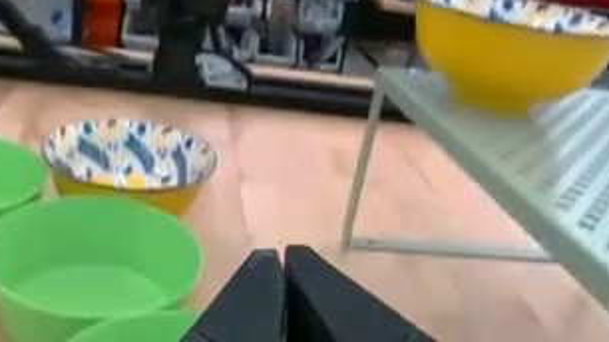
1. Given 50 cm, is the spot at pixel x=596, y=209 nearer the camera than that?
yes
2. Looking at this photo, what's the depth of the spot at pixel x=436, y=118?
Along the camera's viewing axis, the spot at pixel x=436, y=118 is 35.9 cm out.
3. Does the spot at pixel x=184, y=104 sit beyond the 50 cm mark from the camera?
yes
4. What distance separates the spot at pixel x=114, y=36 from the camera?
The spot at pixel x=114, y=36 is at a depth of 275.5 cm.
